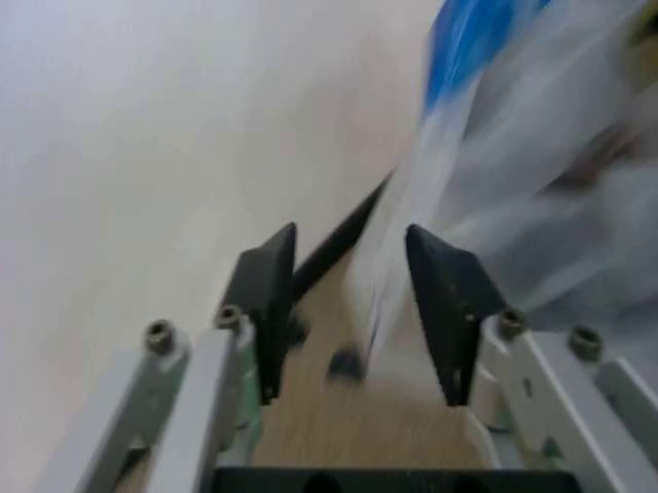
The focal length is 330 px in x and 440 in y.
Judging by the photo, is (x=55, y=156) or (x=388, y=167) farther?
(x=388, y=167)

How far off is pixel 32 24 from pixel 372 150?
0.435m

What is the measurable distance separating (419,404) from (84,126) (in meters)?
0.485

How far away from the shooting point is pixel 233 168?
44.7 cm

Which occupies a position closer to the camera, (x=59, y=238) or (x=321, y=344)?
(x=59, y=238)

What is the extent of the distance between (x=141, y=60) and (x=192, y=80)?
0.052 m

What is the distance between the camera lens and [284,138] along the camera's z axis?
0.466 m

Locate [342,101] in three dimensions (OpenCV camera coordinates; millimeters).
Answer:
(24, -164, 490)

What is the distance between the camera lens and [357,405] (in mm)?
502

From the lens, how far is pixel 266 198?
0.495 metres

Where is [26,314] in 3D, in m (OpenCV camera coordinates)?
(-0.354, 0.058, 0.388)

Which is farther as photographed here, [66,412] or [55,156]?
[66,412]

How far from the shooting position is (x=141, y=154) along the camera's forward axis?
0.378 metres

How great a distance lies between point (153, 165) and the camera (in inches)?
15.40

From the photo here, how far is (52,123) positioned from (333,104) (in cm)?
32.9

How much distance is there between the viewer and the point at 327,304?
59.4 cm

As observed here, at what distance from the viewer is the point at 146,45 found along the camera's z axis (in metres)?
0.336

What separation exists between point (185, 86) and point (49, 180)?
157mm

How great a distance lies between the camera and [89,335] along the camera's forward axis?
442 millimetres

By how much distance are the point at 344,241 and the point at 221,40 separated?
33.5 cm

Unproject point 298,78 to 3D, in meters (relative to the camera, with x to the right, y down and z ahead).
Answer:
(-0.037, -0.169, 0.439)
